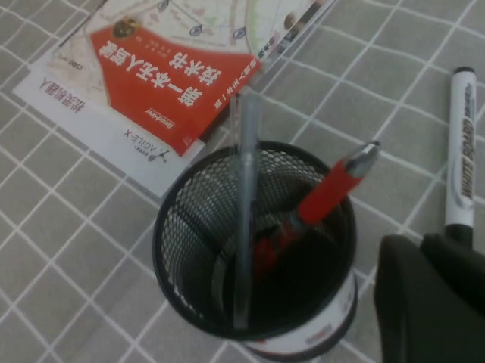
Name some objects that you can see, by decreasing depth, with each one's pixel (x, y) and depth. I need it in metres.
1. whiteboard marker: [460, 189]; 0.268 m
2. black mesh pen holder: [194, 244]; 0.246 m
3. red pen: [350, 170]; 0.168 m

